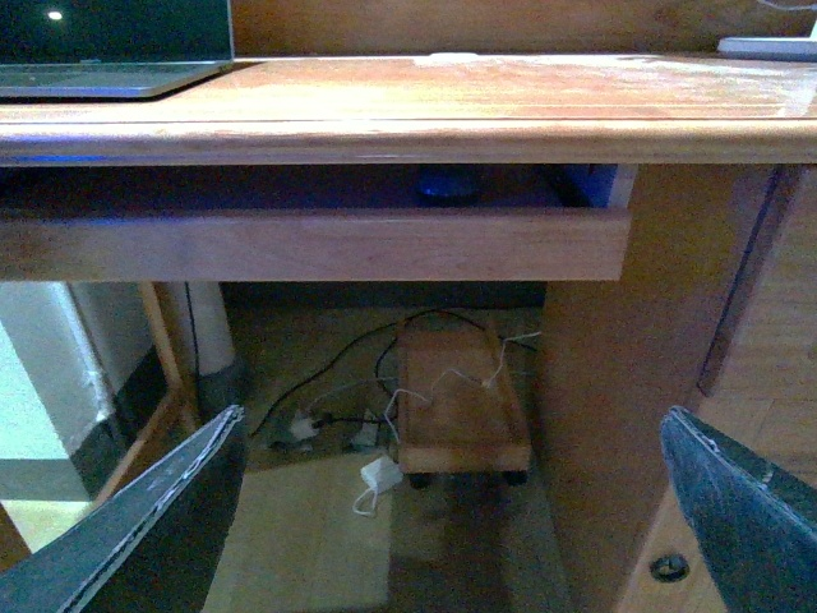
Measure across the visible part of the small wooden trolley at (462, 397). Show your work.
Actual size ≈ 25.5 cm
Edges: (397, 400), (518, 396)
Size in the image = √((518 − 397)² + (400 − 396)²) = 121 px
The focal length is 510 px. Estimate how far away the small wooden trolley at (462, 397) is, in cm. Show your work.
Depth = focal length × actual size ÷ size in the image = 510 × 25.5 ÷ 121 = 107.5 cm
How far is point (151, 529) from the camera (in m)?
0.069
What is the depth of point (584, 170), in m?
0.384
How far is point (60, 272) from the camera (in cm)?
35.6
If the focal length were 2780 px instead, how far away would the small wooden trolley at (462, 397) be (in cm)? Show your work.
Depth = focal length × actual size ÷ size in the image = 2780 × 25.5 ÷ 121 = 585.9 cm
